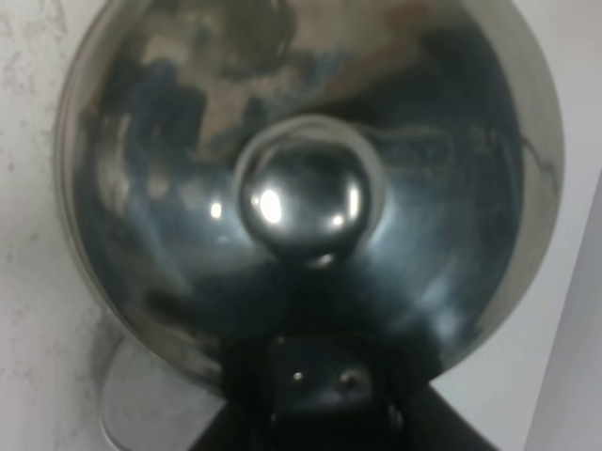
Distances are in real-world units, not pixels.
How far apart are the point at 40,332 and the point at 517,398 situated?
1.551 feet

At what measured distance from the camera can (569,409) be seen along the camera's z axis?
59.9 cm

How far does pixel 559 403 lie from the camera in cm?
60.6

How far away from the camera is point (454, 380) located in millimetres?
438

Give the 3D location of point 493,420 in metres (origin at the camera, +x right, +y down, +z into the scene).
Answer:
(0.177, 0.175, 0.523)

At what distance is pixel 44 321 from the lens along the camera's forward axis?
0.643ft

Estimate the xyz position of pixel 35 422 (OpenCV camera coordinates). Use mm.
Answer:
(-97, 71, 210)

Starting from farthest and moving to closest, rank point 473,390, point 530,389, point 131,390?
point 530,389, point 473,390, point 131,390

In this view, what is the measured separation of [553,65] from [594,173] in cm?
14.3

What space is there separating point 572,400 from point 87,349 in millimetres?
547

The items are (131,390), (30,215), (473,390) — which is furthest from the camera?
(473,390)

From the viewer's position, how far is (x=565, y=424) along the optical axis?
60.3 cm

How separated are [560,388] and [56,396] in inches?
21.51

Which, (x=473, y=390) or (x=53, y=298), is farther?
(x=473, y=390)

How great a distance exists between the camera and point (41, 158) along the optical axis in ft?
0.574

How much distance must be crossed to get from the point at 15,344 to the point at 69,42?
10.1 cm

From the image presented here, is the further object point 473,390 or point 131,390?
point 473,390

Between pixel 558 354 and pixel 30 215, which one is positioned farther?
pixel 558 354

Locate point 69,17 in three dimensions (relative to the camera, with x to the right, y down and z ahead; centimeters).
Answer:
(-6.6, -6.1, 16.5)

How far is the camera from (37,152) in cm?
17.4

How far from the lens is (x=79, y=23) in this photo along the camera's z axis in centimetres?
16.7

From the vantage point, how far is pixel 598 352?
1.899 feet

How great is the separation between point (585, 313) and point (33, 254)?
0.537m
